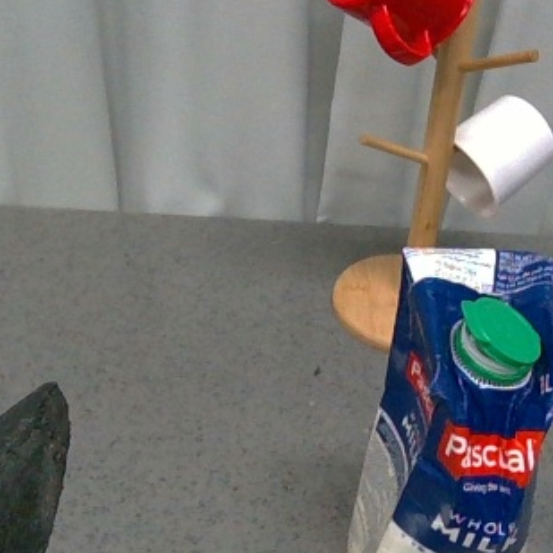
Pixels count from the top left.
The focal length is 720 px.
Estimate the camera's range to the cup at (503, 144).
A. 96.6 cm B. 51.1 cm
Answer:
B.
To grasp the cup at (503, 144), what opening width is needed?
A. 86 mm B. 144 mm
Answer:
A.
